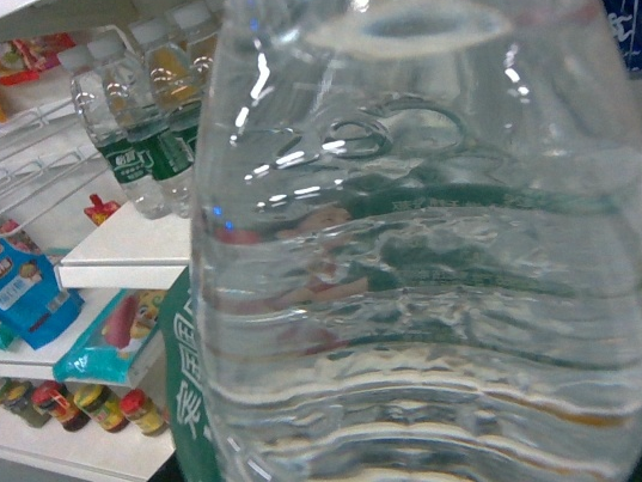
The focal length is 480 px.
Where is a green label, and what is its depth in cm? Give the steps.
Location: (126, 164)
Opposite edges: (112, 142), (135, 180)
Apparent span = sqrt((135 - 112)^2 + (180 - 142)^2) = 44 px
Actual span ≈ 5.2 cm
Depth = focal length * actual span / apparent span = 480 * 5.2 / 44 = 56.7 cm
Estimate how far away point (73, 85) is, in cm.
53.4
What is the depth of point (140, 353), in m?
0.77
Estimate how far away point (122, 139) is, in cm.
55.7
